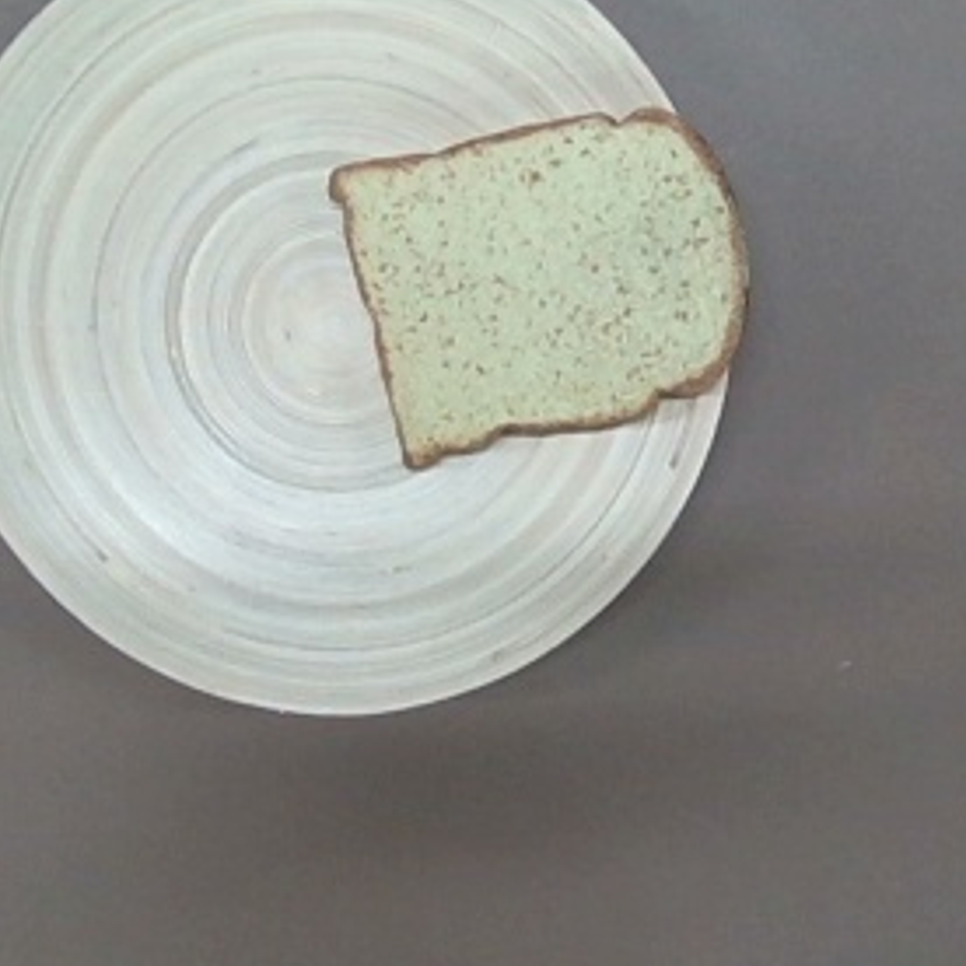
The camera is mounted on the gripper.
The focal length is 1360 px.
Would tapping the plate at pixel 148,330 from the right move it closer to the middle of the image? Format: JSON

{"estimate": "no"}

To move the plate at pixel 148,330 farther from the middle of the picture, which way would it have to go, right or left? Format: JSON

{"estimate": "left"}

